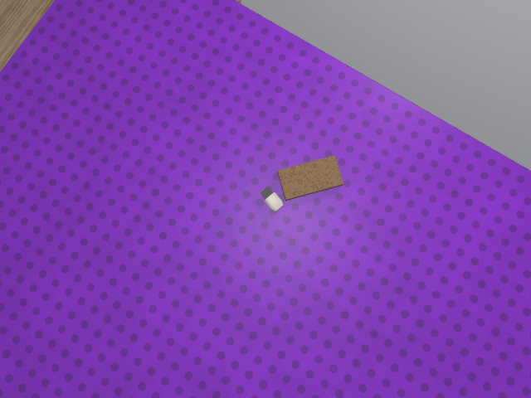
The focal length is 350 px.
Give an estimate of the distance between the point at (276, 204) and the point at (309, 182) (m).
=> 0.057
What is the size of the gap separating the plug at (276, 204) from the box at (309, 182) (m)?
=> 0.005
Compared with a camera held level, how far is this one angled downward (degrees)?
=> 82
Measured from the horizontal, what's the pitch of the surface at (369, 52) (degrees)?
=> 90
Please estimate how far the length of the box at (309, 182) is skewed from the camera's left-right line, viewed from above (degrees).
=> 15
